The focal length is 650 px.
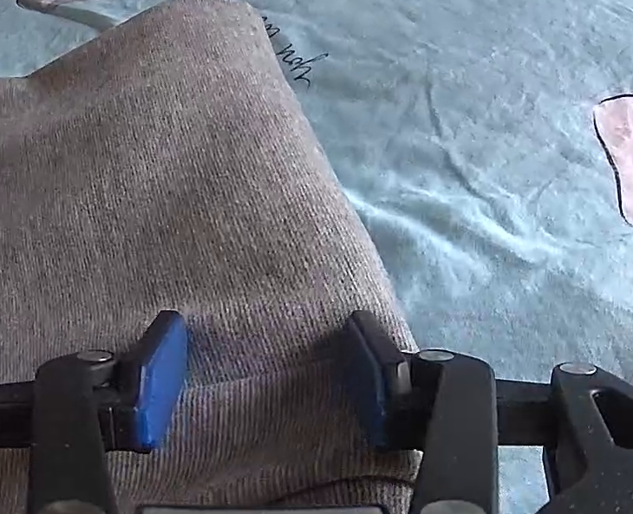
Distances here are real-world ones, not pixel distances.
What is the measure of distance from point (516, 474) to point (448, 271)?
0.222 feet

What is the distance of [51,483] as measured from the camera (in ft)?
0.21

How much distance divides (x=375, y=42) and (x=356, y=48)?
0.034 ft

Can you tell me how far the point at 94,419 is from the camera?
78 mm

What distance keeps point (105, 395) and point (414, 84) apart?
217mm

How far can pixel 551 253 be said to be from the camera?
0.18 m

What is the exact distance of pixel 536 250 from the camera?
0.605 feet

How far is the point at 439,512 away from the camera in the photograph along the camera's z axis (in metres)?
0.06

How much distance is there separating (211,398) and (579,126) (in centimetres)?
17.5

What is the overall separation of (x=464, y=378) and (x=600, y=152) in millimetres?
160

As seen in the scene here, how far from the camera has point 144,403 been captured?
3.66 inches

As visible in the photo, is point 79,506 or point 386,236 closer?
point 79,506

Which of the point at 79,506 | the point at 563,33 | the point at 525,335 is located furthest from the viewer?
the point at 563,33

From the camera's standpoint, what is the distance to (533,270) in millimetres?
179

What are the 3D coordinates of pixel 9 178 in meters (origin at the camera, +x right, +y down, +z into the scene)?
(-0.100, -0.024, 0.196)

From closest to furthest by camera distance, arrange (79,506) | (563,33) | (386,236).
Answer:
(79,506) → (386,236) → (563,33)

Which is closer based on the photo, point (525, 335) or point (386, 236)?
point (525, 335)

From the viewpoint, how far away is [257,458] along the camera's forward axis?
0.431 ft

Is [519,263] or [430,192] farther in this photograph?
[430,192]

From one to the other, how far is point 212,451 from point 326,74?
0.671 feet

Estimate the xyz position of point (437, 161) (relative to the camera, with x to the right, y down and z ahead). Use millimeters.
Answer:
(45, -34, 234)

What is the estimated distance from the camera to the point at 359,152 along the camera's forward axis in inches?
9.77

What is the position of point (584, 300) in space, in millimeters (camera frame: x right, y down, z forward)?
(74, 13, 170)
